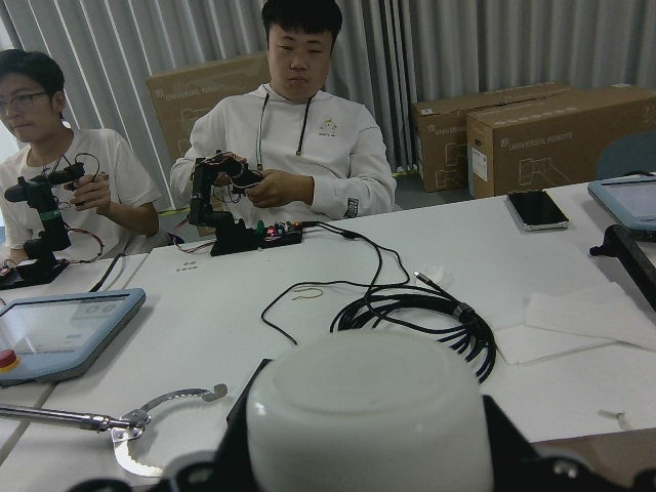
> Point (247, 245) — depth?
About 1001 mm.
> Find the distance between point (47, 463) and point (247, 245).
About 529 mm.
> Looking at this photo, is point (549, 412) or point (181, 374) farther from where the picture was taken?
Point (181, 374).
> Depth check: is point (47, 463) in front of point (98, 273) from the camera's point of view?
Yes.
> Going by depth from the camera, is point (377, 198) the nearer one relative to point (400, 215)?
No.
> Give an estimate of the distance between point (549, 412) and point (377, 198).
About 807 mm.
